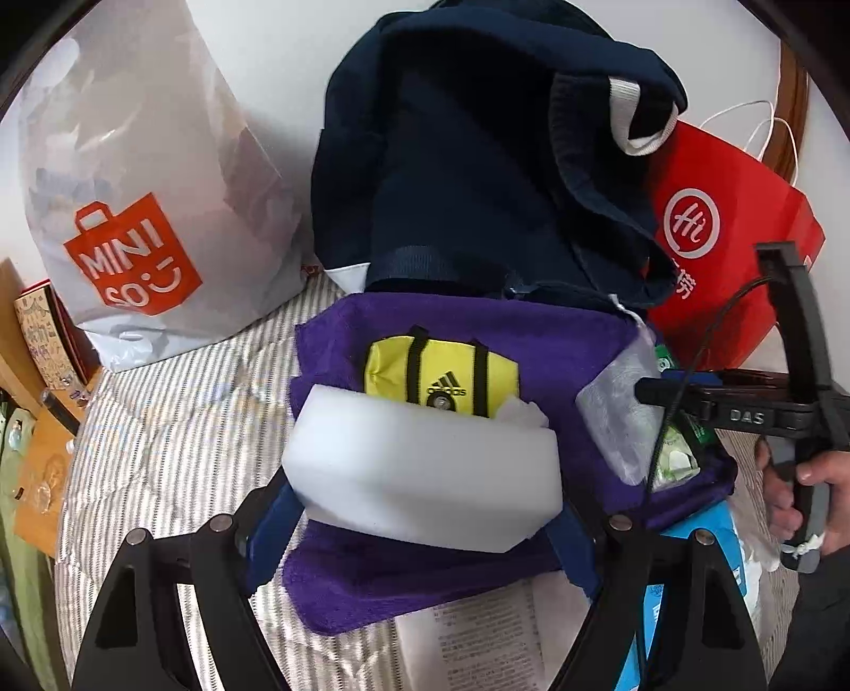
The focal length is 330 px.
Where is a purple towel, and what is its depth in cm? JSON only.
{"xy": [343, 579], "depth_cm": 12.2}
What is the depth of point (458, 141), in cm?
24.3
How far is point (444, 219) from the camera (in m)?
0.28
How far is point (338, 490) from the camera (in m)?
0.09
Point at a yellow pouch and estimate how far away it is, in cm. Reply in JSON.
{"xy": [414, 368], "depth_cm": 22.6}
